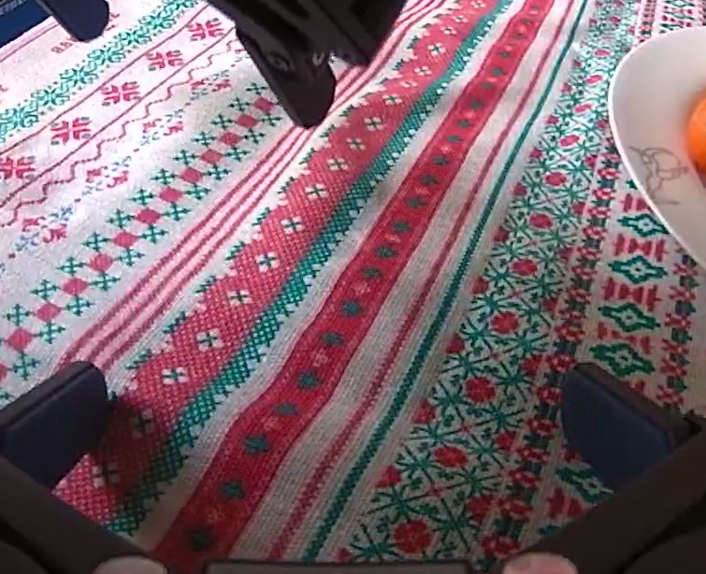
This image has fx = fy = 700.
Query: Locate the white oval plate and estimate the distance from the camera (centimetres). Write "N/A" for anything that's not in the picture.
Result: (652, 131), 21.1 cm
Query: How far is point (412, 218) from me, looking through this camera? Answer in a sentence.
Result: I'd say 20.2 cm.
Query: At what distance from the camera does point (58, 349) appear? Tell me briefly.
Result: Looks like 16.3 cm.
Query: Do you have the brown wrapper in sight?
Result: no
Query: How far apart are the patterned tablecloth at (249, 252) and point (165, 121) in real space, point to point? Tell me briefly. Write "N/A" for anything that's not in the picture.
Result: Best guess: 7.5 cm.
